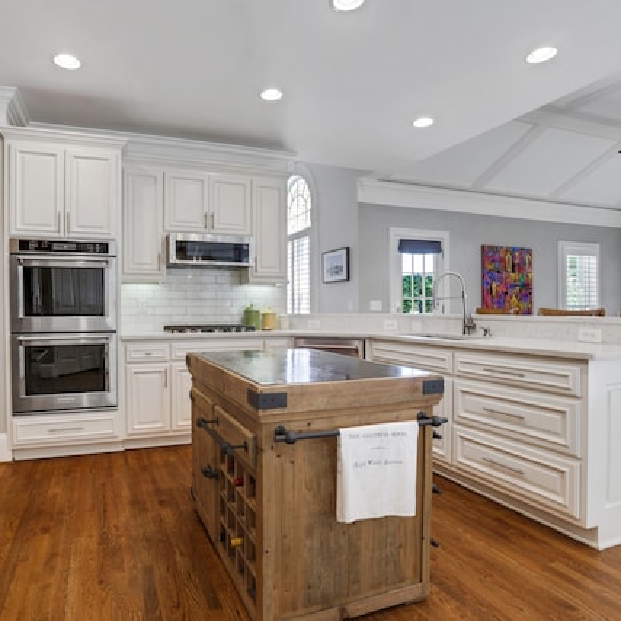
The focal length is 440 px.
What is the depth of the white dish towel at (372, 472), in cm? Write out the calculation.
Endpoints: (377, 424), (377, 518)
Real span ≈ 31.7 cm
Span in the image = 518 − 424 = 94 px
Distance = focal length × real span / span in the image = 440 × 31.7 / 94 = 148.4 cm
